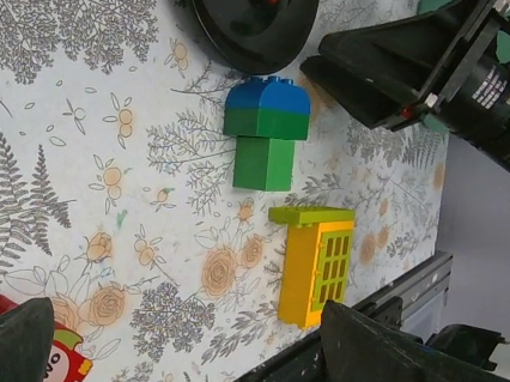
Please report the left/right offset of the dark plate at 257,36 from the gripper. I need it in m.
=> right: 0.047
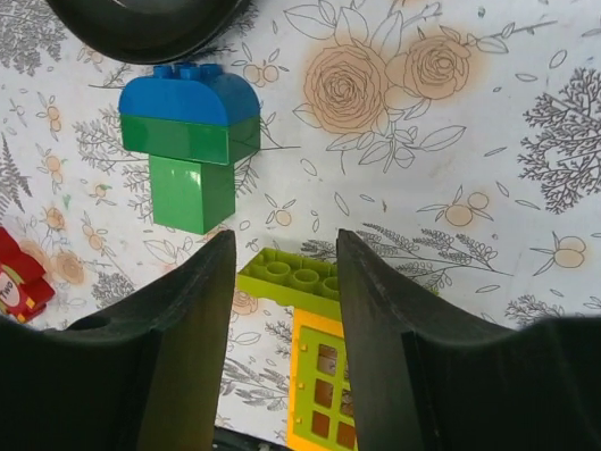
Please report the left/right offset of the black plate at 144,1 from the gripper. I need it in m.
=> left: 0.073
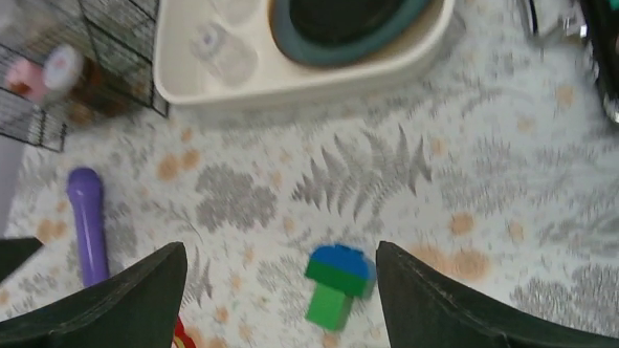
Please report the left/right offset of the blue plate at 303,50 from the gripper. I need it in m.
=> right: 0.021
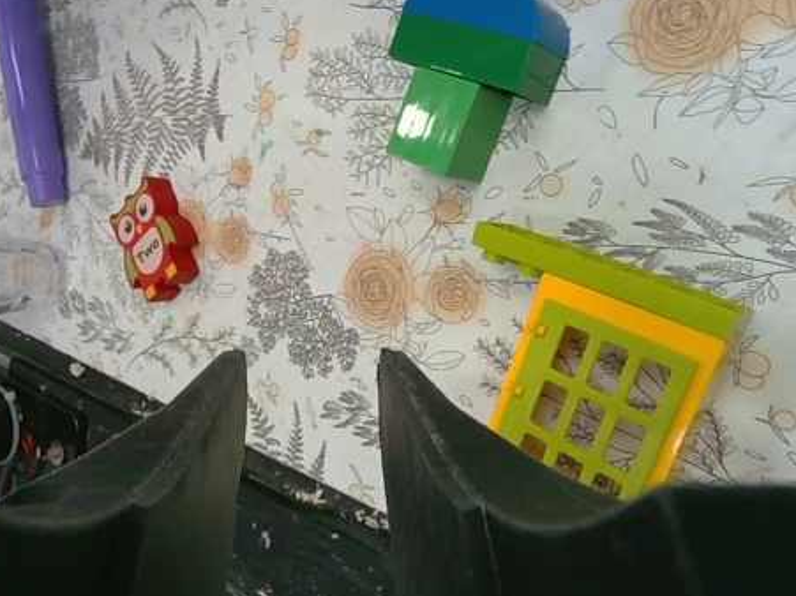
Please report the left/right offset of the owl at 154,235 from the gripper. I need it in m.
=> left: 0.100
